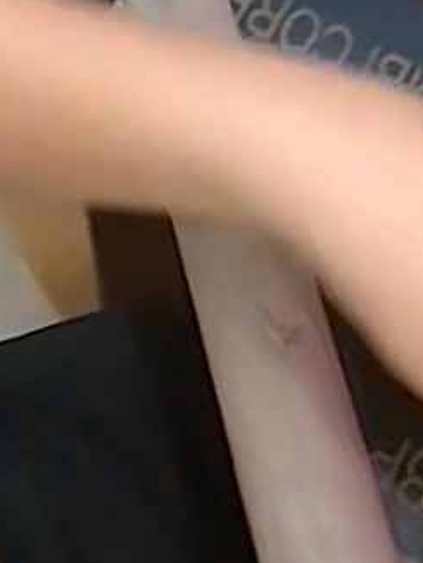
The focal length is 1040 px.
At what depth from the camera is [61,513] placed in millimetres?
455

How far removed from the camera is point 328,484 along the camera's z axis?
27.5cm

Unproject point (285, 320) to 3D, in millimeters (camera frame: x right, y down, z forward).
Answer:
(20, 10, 279)

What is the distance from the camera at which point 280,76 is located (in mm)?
225

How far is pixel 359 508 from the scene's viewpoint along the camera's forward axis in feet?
0.90

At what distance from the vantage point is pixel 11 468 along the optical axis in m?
0.45

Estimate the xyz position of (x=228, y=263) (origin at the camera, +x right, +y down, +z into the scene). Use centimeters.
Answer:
(0.5, -0.5, 28.1)

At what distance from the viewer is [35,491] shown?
1.490 ft

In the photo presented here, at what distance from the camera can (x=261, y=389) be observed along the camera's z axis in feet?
0.92

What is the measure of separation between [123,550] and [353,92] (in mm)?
288

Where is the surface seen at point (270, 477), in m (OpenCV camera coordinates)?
(0.015, 0.050, 0.278)

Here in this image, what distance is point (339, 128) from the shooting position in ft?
0.72

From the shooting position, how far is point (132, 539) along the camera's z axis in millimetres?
458
